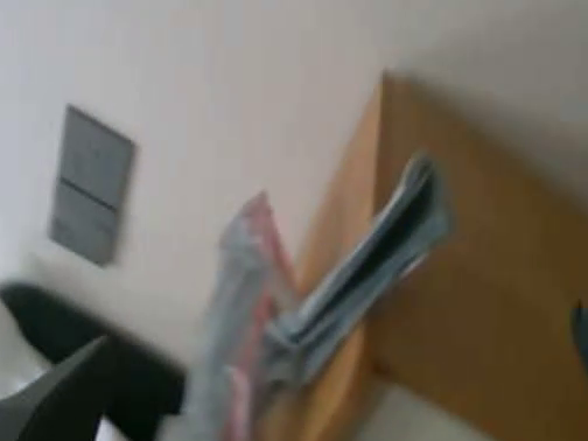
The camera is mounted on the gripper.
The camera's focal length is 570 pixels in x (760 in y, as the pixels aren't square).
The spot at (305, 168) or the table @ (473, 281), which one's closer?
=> The table @ (473, 281).
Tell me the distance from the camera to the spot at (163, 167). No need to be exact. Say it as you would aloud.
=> Seven hundred thirty-three millimetres.
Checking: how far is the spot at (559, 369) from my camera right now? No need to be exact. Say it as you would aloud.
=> Four hundred fifty-six millimetres.
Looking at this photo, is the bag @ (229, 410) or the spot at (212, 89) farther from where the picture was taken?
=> The spot at (212, 89).
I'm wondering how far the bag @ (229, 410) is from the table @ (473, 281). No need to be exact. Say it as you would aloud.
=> Two hundred fifteen millimetres.
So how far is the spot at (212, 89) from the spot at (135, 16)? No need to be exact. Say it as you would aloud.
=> One hundred three millimetres.
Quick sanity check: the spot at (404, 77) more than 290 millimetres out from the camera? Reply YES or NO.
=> YES.
